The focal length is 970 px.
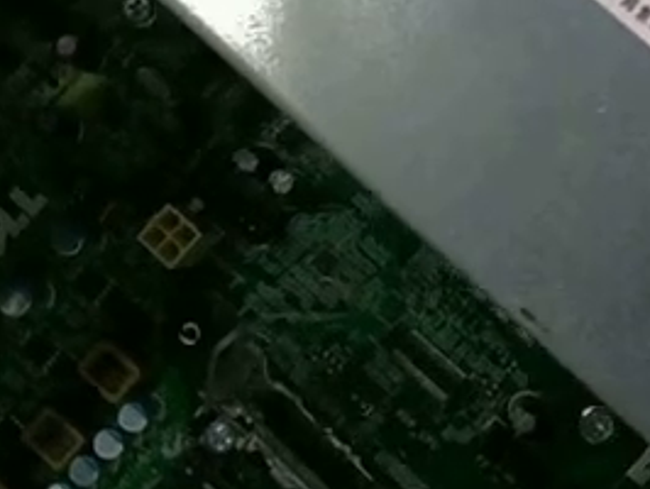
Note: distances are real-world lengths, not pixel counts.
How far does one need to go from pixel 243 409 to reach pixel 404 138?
0.16 m

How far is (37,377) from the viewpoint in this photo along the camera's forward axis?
0.729 feet

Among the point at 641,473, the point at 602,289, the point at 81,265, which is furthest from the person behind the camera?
the point at 81,265

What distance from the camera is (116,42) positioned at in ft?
0.72

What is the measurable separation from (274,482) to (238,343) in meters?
0.03

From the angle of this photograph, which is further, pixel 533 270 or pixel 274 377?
pixel 274 377

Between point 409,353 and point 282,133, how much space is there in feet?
0.18

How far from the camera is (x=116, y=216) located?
21.8 centimetres

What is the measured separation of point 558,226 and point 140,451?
0.557 ft

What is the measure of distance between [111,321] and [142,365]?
1.2 cm

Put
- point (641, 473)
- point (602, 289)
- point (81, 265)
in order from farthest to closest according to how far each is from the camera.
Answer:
point (81, 265)
point (641, 473)
point (602, 289)

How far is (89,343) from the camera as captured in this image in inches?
8.65

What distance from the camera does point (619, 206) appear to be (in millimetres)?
61

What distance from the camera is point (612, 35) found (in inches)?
2.40

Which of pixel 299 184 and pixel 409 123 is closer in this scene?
pixel 409 123

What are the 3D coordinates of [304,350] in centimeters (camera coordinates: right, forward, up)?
(-0.4, 21.1, -2.2)

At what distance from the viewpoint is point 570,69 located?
0.06 m

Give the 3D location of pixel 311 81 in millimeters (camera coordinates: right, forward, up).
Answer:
(-1, 65, 11)

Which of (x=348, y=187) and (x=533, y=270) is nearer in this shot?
(x=533, y=270)

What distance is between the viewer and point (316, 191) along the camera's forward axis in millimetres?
211

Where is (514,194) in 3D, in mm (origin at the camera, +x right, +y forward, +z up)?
(12, 62, 3)

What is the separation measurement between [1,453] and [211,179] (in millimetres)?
73

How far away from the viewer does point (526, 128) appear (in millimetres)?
62
